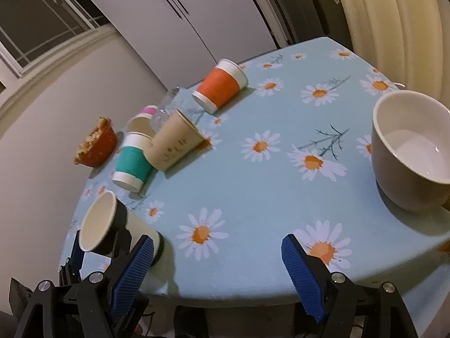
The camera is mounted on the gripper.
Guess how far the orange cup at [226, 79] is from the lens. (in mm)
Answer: 311 millimetres
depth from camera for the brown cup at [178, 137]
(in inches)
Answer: 11.1 inches
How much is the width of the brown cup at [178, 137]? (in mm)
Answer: 57 millimetres
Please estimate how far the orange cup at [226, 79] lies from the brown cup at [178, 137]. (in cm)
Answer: 14.1 centimetres
